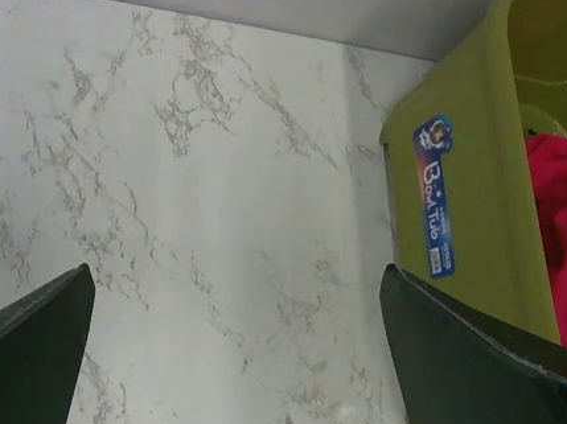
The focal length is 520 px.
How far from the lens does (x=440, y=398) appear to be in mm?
110

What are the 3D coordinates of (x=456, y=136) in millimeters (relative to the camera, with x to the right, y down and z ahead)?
(121, -53, 375)

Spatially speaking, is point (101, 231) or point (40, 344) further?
point (101, 231)

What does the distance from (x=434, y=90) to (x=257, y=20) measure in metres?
0.174

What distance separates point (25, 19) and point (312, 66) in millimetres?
252

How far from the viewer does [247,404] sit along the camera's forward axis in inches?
15.06

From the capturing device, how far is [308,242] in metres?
0.439

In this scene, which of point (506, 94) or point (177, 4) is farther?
point (177, 4)

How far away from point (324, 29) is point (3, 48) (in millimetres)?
282

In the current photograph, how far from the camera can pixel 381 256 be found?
0.462 m

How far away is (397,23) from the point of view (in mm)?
487

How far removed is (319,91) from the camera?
0.486 metres

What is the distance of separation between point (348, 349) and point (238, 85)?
0.244 metres

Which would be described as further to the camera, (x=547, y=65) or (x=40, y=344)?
(x=547, y=65)

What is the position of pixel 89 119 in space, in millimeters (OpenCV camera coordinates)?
(-153, -73, 394)

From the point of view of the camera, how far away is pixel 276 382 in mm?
396

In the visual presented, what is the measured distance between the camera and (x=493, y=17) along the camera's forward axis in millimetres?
344

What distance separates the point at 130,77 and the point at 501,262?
12.16 inches

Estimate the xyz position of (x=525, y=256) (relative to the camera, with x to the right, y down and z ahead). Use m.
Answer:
(0.138, 0.026, 0.308)

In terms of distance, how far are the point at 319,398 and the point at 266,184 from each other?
177 mm

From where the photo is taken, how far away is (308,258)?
1.426 ft

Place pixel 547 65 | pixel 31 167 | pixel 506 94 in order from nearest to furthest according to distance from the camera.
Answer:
1. pixel 506 94
2. pixel 31 167
3. pixel 547 65

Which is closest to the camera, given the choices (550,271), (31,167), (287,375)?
(31,167)
